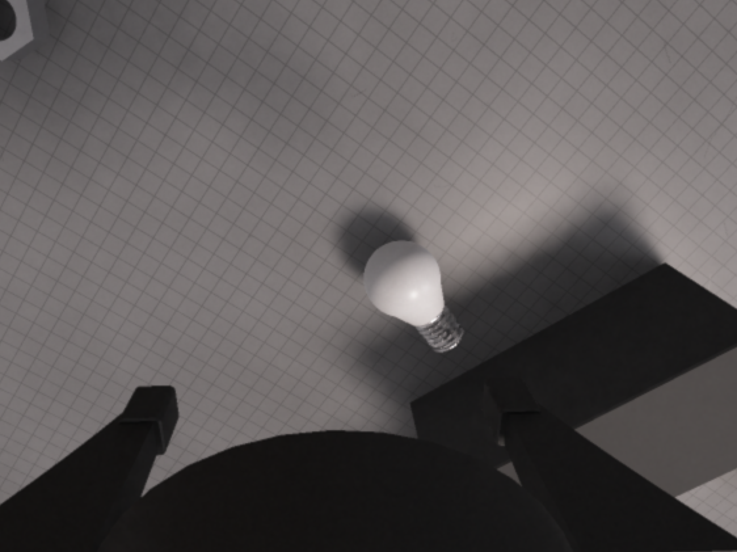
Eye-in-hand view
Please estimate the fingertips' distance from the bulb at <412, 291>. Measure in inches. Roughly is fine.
3 inches, roughly.
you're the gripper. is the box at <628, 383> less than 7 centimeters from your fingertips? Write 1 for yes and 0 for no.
0
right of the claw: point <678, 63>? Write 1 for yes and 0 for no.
1
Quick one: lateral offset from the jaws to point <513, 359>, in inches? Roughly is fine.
3 inches to the right, roughly.
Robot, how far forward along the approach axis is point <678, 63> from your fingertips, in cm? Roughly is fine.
11 centimeters in the pointing direction.
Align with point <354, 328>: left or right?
Point <354, 328>? right.
